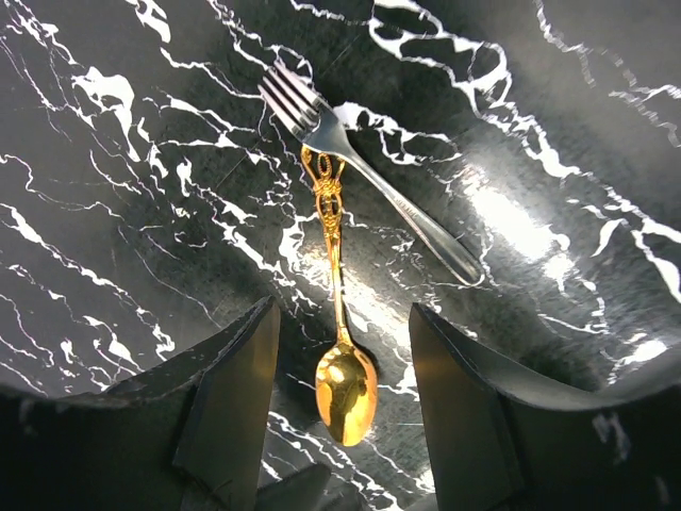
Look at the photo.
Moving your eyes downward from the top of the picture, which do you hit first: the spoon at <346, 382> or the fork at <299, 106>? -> the fork
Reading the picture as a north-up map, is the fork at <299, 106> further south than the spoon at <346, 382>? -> no
